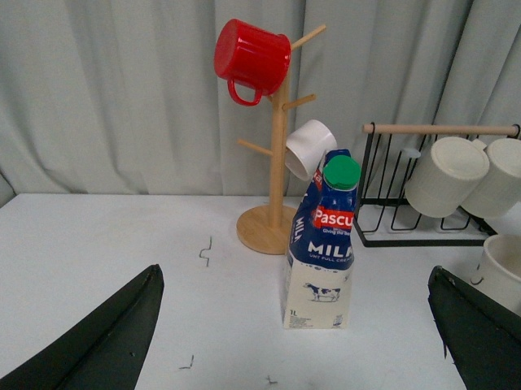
**how far forward along the gripper's axis is the milk seen at 321,244 relative to the finger tips
I need it in cm. A rough figure will do.**
About 16 centimetres

**what's the side-to-side gap from the fingers to the milk seen at 321,244
I need it in cm. A rough figure will do.**
Right by 5 centimetres

